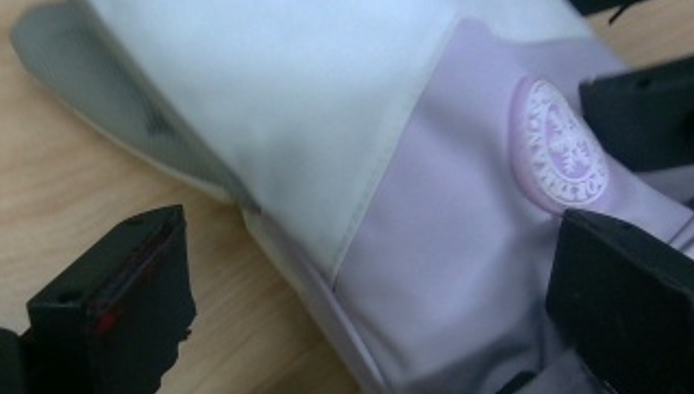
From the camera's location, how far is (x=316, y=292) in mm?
93

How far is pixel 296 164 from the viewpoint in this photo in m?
0.084

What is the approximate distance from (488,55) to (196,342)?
4.00 inches

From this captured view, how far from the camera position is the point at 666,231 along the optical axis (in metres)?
0.091

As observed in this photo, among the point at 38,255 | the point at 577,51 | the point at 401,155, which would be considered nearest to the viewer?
the point at 401,155

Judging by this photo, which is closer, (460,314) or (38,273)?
(460,314)

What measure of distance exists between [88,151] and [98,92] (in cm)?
2.5

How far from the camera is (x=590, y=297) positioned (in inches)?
3.02

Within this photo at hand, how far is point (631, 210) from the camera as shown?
9.2cm

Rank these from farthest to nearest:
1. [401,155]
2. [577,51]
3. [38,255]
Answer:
[38,255] → [577,51] → [401,155]

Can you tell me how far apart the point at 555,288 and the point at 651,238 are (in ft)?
0.056

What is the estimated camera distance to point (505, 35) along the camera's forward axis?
0.335 ft

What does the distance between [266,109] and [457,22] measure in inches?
1.52

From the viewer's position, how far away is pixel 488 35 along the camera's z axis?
0.297 ft

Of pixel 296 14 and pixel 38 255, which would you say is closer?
pixel 296 14

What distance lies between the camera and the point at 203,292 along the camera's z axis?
0.440ft

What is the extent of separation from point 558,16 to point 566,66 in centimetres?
1.5

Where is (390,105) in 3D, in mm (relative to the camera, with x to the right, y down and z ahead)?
(7, -15, 81)

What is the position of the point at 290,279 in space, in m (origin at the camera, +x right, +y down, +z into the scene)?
(-0.013, 0.019, 0.108)

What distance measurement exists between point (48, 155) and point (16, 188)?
0.014 m

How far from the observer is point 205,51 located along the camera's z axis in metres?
0.087

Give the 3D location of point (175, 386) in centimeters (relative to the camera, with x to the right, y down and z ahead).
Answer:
(-4.5, 5.0, 12.0)

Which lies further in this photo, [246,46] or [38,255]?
[38,255]
